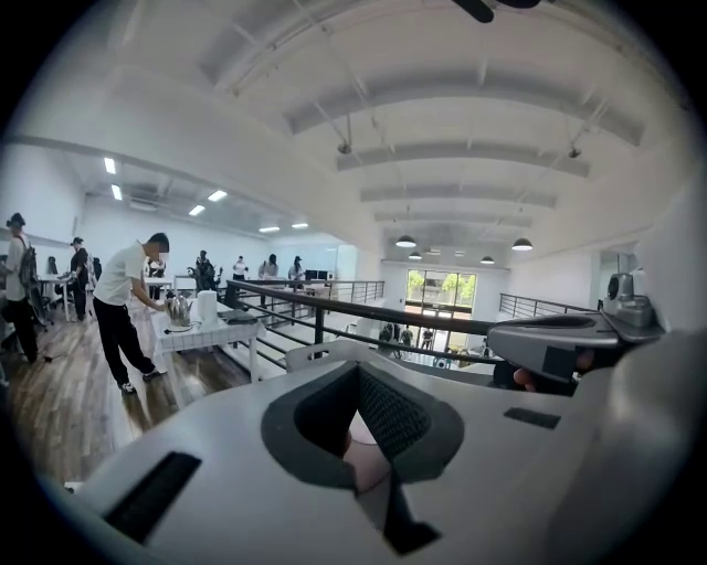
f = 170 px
Seen from the camera, which is farther off, pixel (252, 148) or pixel (509, 315)?
pixel (509, 315)

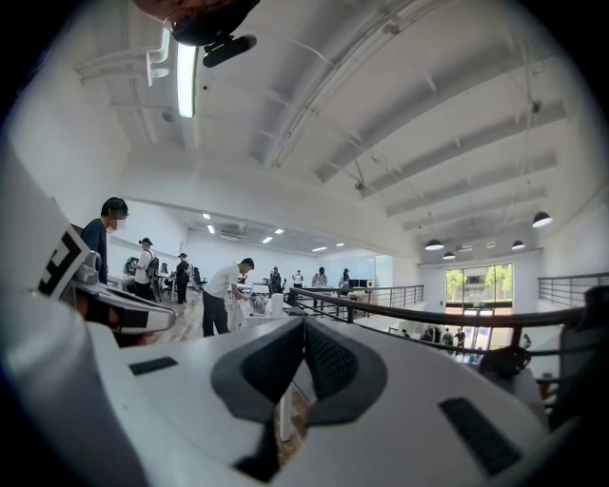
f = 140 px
Seen from the camera, which is farther off, pixel (244, 132) or pixel (203, 240)?
pixel (203, 240)

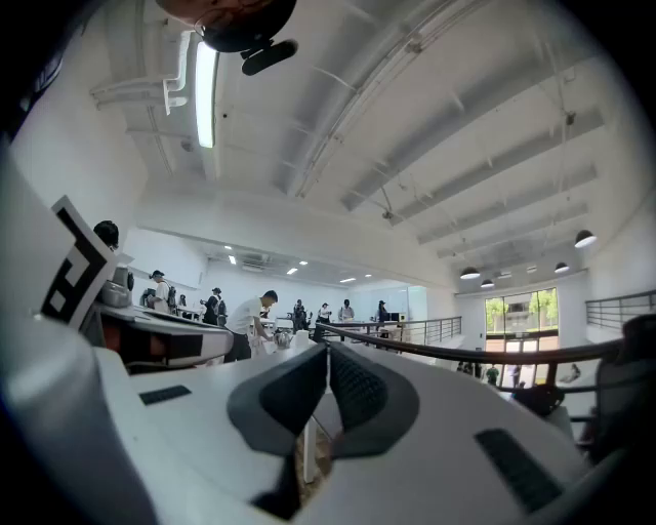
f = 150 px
Seen from the camera, which is farther off, pixel (369, 250) or pixel (208, 184)?
pixel (369, 250)

